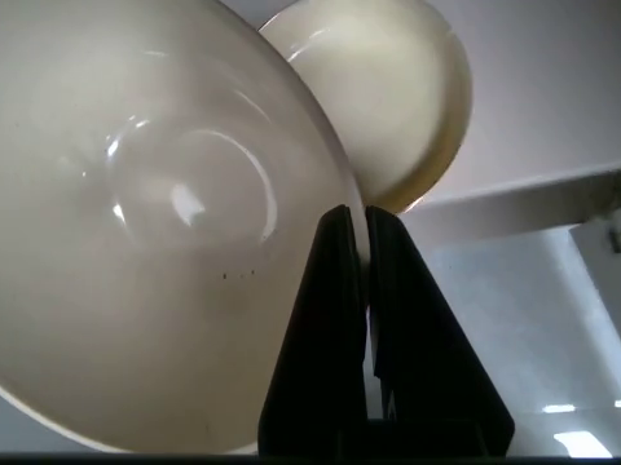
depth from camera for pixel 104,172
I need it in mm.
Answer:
about 183 mm
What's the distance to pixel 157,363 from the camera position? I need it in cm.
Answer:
about 17.4 cm
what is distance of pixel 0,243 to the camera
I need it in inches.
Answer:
about 6.3 in
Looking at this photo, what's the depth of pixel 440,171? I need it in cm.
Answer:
about 23.4 cm
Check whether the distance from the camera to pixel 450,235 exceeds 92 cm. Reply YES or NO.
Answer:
NO
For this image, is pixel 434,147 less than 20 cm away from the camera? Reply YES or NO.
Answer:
NO
